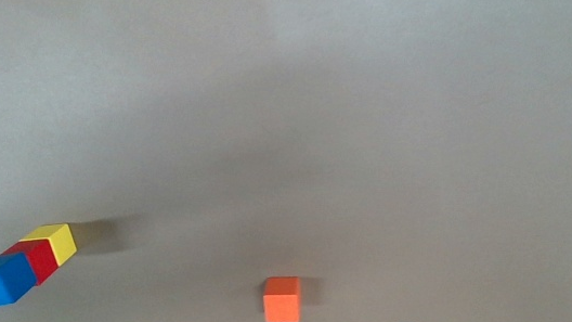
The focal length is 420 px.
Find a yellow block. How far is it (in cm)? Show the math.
Location: (57, 234)
Endpoints: (37, 228), (75, 252)
Apparent size = √((75 − 37)² + (252 − 228)²) = 45 px
Real size ≈ 6.4 cm
Depth = focal length × real size ÷ apparent size = 420 × 6.4 ÷ 45 = 59.7 cm
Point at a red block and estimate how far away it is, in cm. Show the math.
Location: (39, 250)
Endpoints: (19, 242), (53, 272)
Apparent size = √((53 − 19)² + (272 − 242)²) = 45 px
Real size ≈ 6.3 cm
Depth = focal length × real size ÷ apparent size = 420 × 6.3 ÷ 45 = 58.8 cm
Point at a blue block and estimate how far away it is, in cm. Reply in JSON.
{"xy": [0, 281], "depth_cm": 51.2}
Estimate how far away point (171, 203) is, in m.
0.625
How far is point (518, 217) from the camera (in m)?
0.598
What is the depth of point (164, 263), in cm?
66.2
